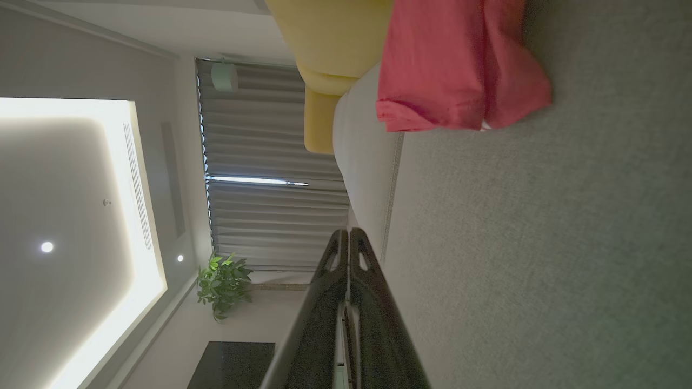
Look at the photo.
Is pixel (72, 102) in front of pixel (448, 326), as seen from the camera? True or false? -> False
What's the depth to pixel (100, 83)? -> 7 feet
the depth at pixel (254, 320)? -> 11 feet
